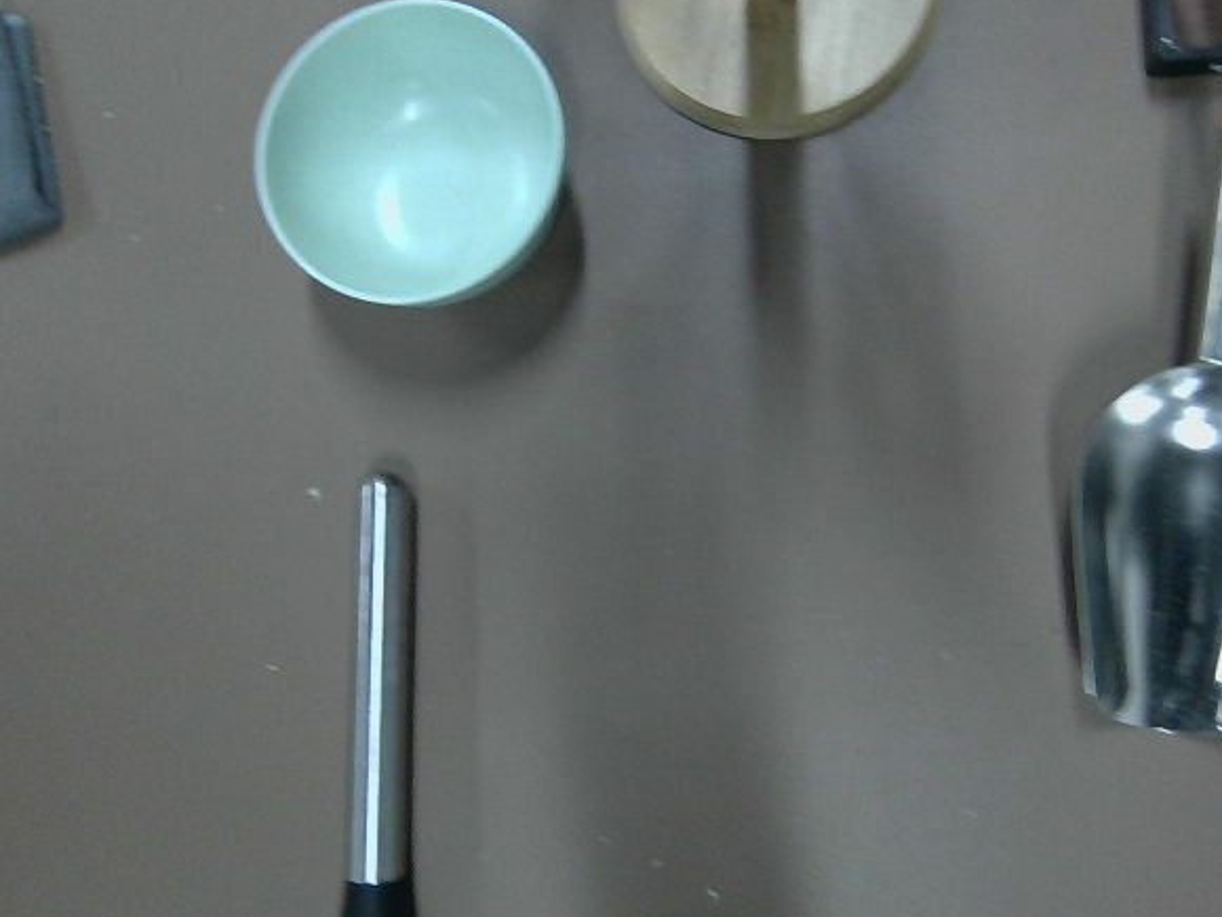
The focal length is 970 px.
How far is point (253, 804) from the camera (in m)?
0.44
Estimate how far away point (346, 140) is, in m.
0.45
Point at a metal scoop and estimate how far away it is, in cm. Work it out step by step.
Location: (1210, 483)
Edges: (1201, 729), (1216, 213)
Size in pixels = √((1216 − 1201)² + (729 − 213)²) = 516 px
Physical size ≈ 20.0 cm
Depth = focal length × physical size ÷ size in pixels = 970 × 20.0 ÷ 516 = 37.6 cm
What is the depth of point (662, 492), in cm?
43.5
